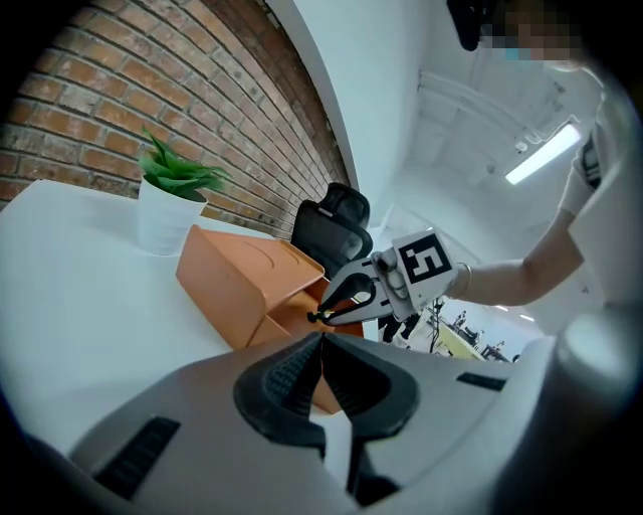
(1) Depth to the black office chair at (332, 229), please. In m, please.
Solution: 0.726 meters.
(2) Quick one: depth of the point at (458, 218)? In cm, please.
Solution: 215.6 centimeters.
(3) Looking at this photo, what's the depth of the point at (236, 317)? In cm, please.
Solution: 13.7 centimeters.
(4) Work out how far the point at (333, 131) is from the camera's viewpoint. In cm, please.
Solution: 78.6 centimeters.
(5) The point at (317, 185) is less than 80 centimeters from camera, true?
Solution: No.
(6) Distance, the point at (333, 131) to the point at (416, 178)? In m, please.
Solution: 2.459 meters.
